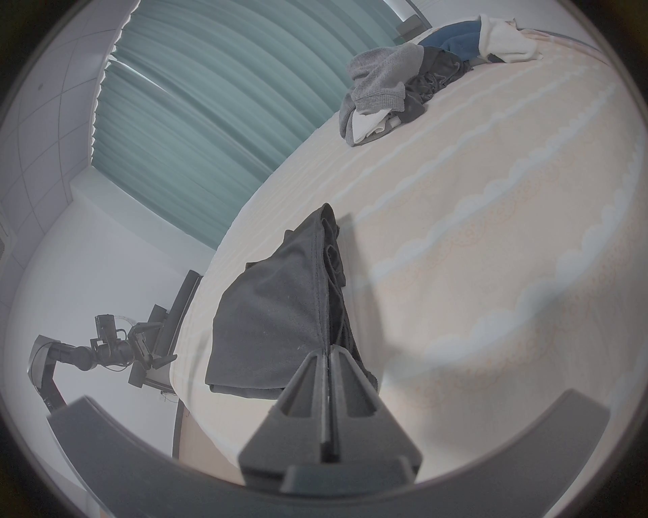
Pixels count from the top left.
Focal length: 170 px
[request] Looking at this photo, what's the depth of point (347, 280) (centimeters)? A rough figure will do.
[reply] 16 cm
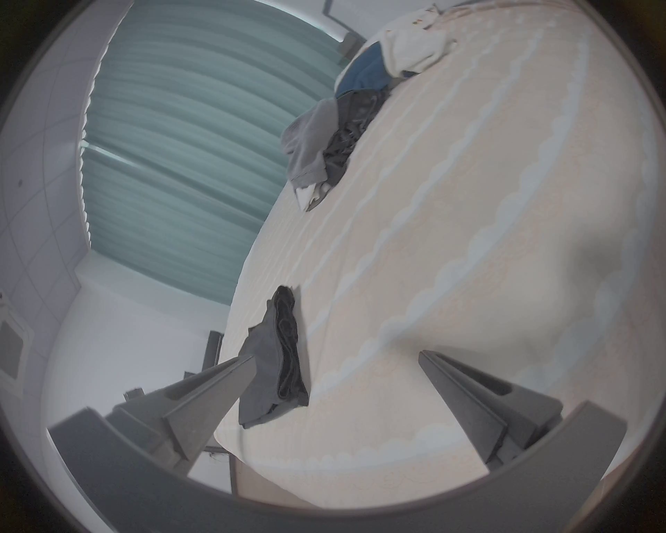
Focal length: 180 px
[request] Looking at this photo, what's the depth of point (215, 314) (centimeters)? A rough figure will do.
[reply] 234 cm
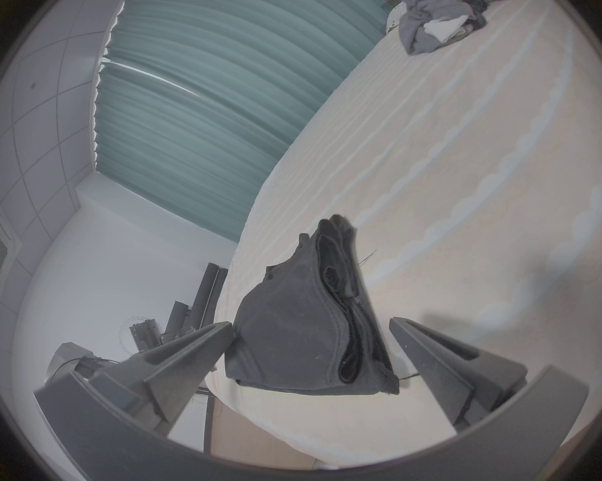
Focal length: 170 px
[request] Looking at this photo, what's the depth of point (375, 201) (centimeters)? A rough figure will do.
[reply] 19 cm
